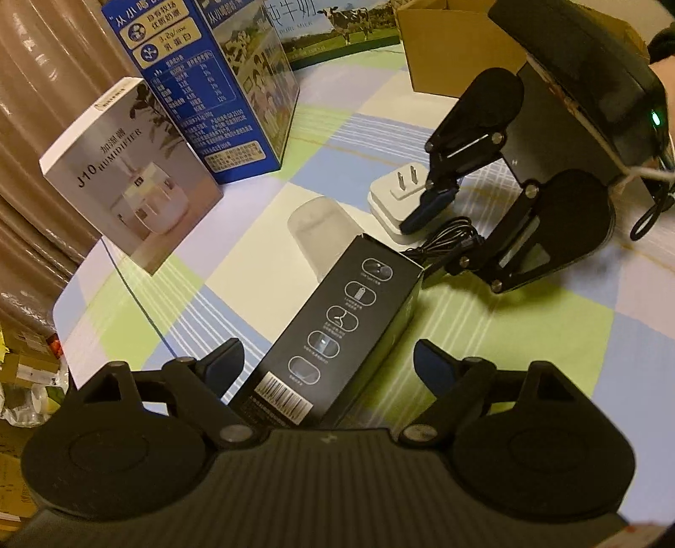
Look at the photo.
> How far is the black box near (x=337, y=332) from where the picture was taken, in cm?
~15.1 centimeters
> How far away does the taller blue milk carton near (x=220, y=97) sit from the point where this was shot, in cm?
~27.6 centimeters
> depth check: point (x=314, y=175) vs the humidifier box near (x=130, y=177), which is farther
Point (x=314, y=175)
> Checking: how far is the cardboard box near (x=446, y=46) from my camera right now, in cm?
~29.4 centimeters
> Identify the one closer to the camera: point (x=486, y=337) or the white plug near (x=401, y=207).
Point (x=486, y=337)
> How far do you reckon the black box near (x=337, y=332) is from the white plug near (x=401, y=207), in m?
~0.135 meters
